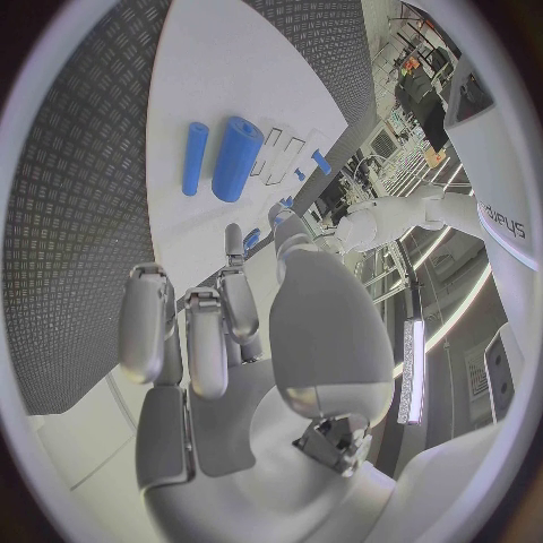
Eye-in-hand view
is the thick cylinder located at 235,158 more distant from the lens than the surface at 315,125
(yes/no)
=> no
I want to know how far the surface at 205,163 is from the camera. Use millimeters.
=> around 122 mm
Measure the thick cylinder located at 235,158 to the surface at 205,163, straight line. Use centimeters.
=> around 3.6 cm
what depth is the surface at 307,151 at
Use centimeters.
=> around 23.8 cm
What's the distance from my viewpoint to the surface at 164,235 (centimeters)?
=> around 14.9 cm
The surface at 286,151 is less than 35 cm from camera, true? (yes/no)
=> yes
